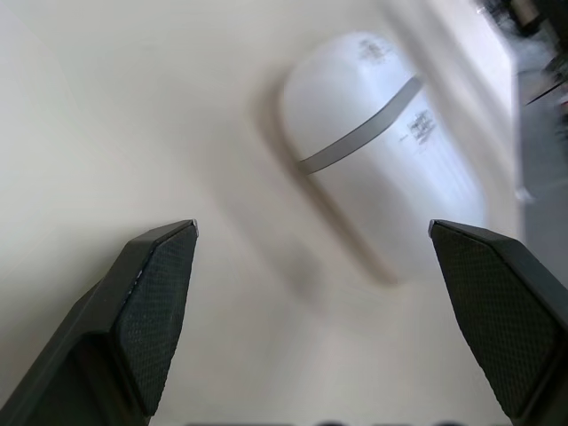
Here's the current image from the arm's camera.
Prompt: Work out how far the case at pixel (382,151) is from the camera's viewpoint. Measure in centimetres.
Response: The depth is 12.1 centimetres.

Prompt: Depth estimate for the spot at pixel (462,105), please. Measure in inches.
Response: The camera is 11.7 inches from the spot at pixel (462,105).

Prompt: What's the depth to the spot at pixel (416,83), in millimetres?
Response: It's roughly 134 millimetres from the lens.

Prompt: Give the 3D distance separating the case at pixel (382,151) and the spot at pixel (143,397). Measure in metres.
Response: Around 0.099 metres.

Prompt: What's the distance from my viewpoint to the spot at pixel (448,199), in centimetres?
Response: I'd estimate 13.7 centimetres.

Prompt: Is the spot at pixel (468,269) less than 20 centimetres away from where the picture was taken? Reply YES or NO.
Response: YES

